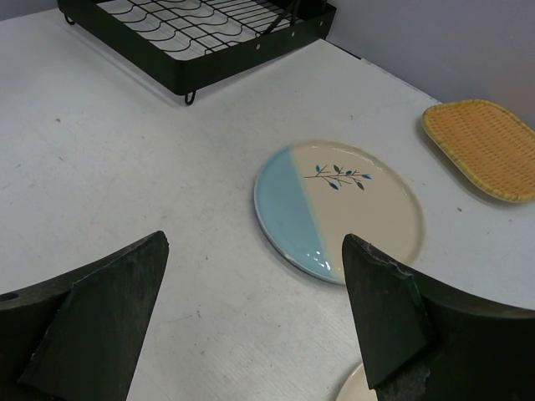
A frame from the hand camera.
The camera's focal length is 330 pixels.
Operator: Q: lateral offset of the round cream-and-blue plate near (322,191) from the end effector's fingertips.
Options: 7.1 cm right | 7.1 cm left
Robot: 7.1 cm right
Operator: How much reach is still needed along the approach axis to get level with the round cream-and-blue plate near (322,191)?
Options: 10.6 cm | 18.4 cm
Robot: 18.4 cm
